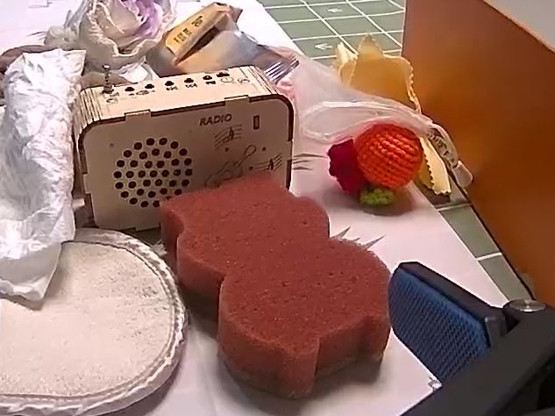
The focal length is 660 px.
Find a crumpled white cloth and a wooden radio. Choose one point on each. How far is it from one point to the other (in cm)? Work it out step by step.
Crumpled white cloth: at (2, 183), depth ~ 33.4 cm
Wooden radio: at (186, 148), depth ~ 34.4 cm
Offset in the image plane ~ 9.9 cm
Depth offset = 34.4 - 33.4 = 1.0 cm
Straight-line distance = sqrt(offset in the image plane**2 + depth offset**2) = sqrt(9.9**2 + 1.0**2) = 10.0 cm
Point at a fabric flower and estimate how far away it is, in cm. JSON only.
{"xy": [129, 17], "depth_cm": 44.1}
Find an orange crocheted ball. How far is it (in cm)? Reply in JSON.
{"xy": [387, 154], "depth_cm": 35.6}
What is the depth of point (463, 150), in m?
0.379
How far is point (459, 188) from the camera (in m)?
0.384
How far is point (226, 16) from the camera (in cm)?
43.1
